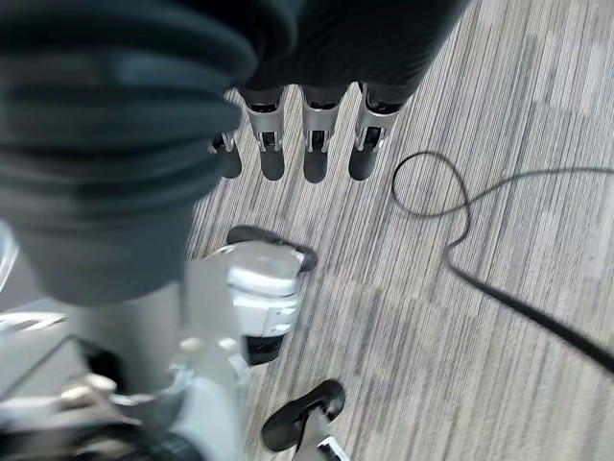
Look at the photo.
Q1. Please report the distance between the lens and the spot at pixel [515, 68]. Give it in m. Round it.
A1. about 0.59 m

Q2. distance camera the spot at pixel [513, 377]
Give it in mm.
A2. about 577 mm

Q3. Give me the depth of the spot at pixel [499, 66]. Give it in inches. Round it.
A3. about 23 in

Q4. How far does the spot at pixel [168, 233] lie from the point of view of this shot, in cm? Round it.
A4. about 6 cm

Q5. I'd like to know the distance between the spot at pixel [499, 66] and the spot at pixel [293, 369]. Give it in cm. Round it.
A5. about 70 cm

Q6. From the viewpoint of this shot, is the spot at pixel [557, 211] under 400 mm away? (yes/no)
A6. no

